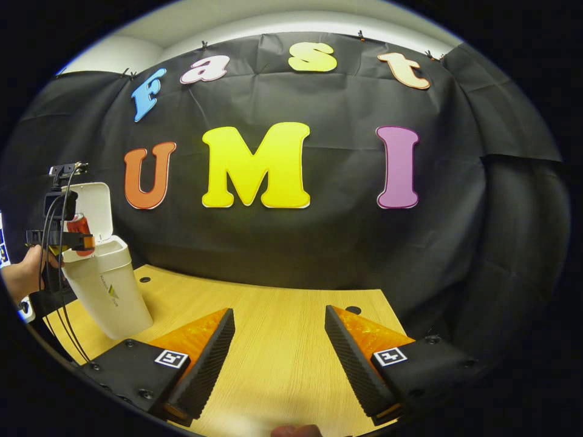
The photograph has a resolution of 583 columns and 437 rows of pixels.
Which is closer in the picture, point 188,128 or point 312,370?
point 312,370

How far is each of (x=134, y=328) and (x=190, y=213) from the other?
491 mm

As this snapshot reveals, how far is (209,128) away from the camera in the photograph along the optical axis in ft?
1.915

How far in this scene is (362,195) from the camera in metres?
0.563

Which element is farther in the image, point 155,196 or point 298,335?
point 155,196

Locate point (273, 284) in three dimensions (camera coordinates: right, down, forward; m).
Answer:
(-0.067, 0.291, 0.708)

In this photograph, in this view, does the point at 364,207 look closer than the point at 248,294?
Yes

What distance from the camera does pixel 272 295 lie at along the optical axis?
25.77 inches

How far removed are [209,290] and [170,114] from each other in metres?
0.845

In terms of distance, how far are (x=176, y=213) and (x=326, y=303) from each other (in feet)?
2.166

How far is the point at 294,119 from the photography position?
0.560 metres

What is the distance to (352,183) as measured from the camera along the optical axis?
0.560 meters

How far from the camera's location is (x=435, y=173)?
0.525 meters

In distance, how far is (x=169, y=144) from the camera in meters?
0.604

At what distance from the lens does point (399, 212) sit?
0.564 meters

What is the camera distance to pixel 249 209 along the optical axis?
1.997 feet

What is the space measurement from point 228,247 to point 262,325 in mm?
328

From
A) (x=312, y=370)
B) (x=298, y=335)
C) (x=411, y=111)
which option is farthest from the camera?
(x=411, y=111)

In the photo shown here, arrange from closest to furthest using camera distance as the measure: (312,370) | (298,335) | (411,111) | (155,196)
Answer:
(312,370) < (298,335) < (411,111) < (155,196)

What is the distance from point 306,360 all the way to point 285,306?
256 millimetres

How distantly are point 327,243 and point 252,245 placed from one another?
0.252 metres

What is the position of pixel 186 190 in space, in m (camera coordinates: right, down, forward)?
(-0.373, -0.116, 0.618)

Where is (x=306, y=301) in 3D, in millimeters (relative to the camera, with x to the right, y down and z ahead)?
(55, 328, 618)
